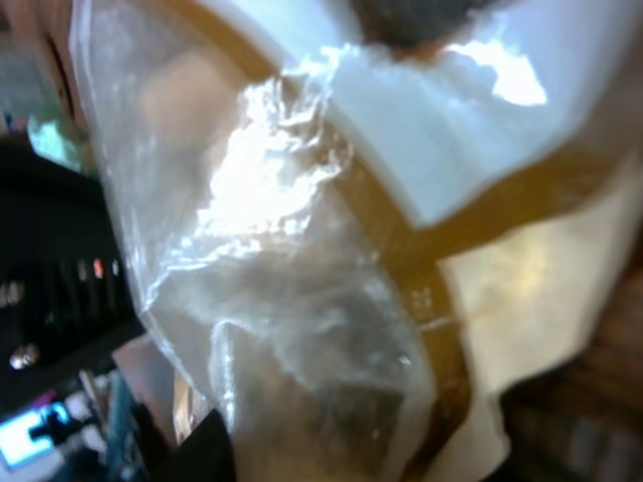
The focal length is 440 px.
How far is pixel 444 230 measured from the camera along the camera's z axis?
0.213 ft

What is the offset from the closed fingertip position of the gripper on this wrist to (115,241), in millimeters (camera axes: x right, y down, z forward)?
(-66, -34, 35)

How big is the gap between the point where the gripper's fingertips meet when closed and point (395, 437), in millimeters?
24

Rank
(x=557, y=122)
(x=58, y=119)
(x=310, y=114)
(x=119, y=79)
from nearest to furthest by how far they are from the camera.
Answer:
(x=557, y=122) < (x=310, y=114) < (x=119, y=79) < (x=58, y=119)

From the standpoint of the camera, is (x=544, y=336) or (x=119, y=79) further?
(x=119, y=79)

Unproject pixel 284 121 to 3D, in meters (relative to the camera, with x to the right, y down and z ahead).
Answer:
(-0.006, -0.021, 0.078)

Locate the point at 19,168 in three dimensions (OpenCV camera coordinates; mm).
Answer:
(-84, -20, 125)

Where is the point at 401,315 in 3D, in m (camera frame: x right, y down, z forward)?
(0.013, 0.012, 0.071)

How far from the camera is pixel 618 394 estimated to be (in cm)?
6.1

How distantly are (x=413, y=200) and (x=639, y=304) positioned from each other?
34 millimetres

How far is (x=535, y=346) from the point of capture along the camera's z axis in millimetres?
62

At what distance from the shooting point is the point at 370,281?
7.3 cm

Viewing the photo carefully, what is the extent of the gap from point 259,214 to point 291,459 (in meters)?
0.043

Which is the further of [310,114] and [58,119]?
[58,119]

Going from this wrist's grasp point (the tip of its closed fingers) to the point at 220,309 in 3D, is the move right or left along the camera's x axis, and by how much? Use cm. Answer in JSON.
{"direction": "left", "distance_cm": 2.6}

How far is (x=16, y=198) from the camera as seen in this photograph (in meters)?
0.115

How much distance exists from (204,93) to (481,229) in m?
0.064

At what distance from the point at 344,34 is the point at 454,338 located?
52mm

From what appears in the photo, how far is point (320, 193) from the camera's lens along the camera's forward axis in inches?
3.00

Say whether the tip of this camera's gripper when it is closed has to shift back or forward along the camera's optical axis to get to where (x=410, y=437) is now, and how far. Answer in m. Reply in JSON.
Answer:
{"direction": "back", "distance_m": 0.023}

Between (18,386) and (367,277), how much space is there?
109mm

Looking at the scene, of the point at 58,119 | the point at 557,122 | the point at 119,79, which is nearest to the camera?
the point at 557,122

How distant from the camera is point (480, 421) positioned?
0.231 feet

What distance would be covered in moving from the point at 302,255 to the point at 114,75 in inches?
2.93

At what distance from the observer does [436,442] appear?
0.074m

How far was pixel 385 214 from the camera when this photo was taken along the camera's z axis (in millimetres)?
70

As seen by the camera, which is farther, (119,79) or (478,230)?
(119,79)
